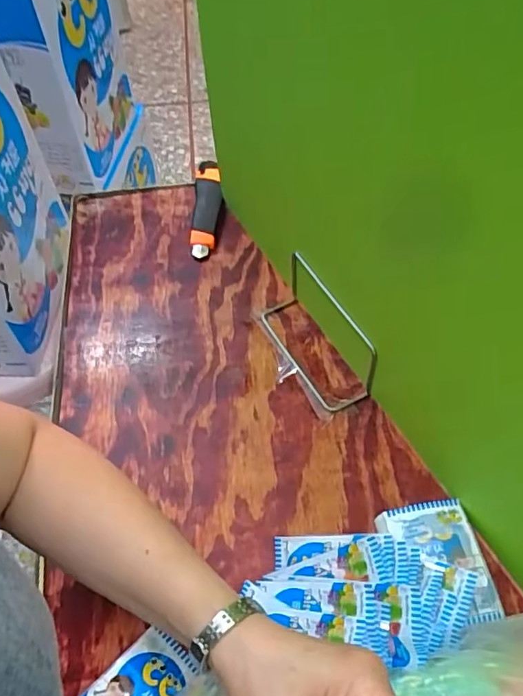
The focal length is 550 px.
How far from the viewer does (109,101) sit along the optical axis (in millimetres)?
1241

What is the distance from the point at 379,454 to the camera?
522 millimetres

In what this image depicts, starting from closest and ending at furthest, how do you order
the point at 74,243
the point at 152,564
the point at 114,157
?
1. the point at 152,564
2. the point at 74,243
3. the point at 114,157

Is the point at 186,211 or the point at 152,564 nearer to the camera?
the point at 152,564

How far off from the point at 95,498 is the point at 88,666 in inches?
7.32

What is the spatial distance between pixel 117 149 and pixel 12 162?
19.47 inches

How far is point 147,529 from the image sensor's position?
0.331 meters

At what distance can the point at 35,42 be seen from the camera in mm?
1006

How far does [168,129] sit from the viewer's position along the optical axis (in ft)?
6.783

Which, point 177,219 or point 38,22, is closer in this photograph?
point 177,219

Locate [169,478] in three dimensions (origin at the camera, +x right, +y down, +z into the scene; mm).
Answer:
(-89, 129, 517)

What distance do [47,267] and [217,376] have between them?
46.7 centimetres

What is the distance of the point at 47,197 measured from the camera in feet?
3.031

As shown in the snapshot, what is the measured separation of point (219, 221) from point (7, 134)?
0.324 m

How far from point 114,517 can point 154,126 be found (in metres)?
1.959

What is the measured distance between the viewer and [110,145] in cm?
124.3

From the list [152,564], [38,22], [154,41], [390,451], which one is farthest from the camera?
[154,41]

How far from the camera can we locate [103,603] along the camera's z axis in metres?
0.442

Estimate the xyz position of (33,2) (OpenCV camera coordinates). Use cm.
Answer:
(-36.8, -54.7, 96.8)

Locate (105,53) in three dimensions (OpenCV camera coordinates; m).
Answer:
(-0.323, -0.594, 1.224)

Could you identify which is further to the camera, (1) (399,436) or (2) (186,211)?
(2) (186,211)

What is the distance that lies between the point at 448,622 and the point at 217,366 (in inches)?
13.33

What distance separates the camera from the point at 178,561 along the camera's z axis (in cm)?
31.5
